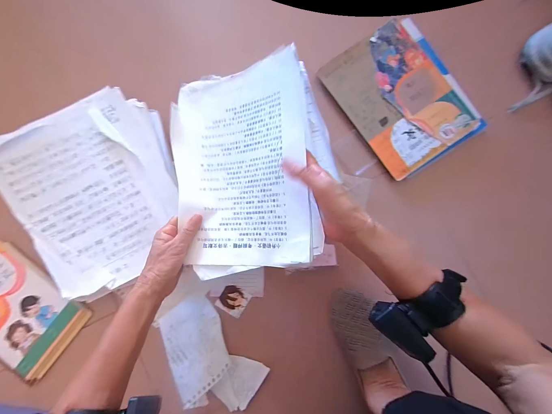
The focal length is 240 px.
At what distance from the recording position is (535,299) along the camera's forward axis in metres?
0.596

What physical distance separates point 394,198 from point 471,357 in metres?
0.264

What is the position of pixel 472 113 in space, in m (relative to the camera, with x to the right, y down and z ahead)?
(0.364, -0.174, 0.439)

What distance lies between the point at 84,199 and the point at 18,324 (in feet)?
0.805

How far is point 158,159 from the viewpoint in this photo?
0.415m

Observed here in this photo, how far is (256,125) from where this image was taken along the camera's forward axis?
14.19 inches

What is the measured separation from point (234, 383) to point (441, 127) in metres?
0.581

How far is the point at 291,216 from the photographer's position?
330mm

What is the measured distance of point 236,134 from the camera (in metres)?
0.378

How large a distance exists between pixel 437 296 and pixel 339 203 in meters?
0.142

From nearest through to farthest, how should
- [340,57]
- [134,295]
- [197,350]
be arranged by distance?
1. [134,295]
2. [197,350]
3. [340,57]

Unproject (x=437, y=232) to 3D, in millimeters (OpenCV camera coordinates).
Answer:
(468, 72, 688)

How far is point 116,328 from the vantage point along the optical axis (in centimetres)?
27.7

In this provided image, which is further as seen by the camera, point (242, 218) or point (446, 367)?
point (446, 367)

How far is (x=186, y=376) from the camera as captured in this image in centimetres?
38.9

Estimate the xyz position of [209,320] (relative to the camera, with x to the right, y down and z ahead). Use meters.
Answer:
(-0.116, 0.197, 0.413)

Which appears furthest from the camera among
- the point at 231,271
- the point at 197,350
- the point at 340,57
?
the point at 340,57

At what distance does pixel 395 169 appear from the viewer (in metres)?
0.431

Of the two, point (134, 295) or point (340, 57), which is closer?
point (134, 295)

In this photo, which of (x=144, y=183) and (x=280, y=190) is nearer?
(x=280, y=190)

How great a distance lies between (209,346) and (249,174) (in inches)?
11.82

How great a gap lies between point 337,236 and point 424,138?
28.3 centimetres

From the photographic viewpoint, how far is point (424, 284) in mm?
261
